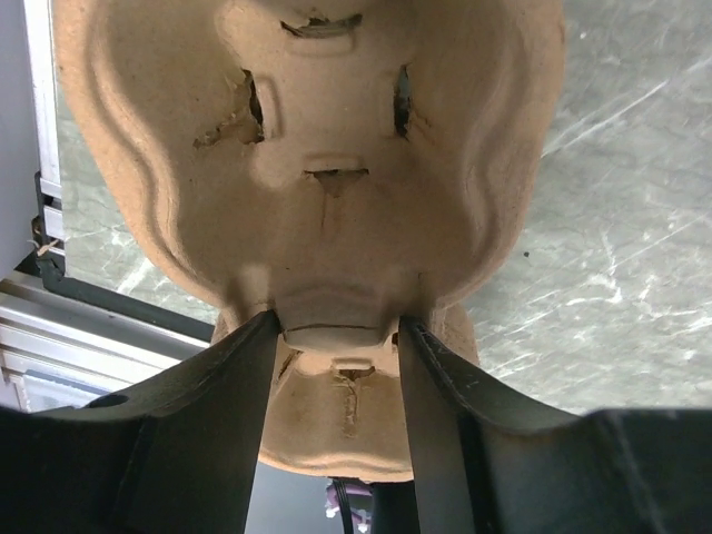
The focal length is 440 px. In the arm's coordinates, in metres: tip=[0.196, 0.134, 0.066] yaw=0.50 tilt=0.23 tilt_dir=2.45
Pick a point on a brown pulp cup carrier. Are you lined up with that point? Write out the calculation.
Brown pulp cup carrier: at (323, 161)
Where the gripper would land: (337, 321)
Gap right in the image ≈ -0.009 m
Gap up in the image ≈ 0.042 m
Image right, in the arm's axes = (cos(yaw), sin(yaw)) = (cos(0.50), sin(0.50)) = (0.878, 0.479)
Image up, in the arm's axes = (-sin(yaw), cos(yaw)) = (-0.479, 0.878)
Move = gap right × image right + gap up × image up = -0.009 × (0.878, 0.479) + 0.042 × (-0.479, 0.878) = (-0.028, 0.033) m
New position = tip + move = (0.196, 0.134) + (-0.028, 0.033) = (0.168, 0.167) m
Distance to move = √((-0.028)² + 0.033²) = 0.043 m
Lined up (within 0.02 m)? 0.043 ≥ 0.02, so no
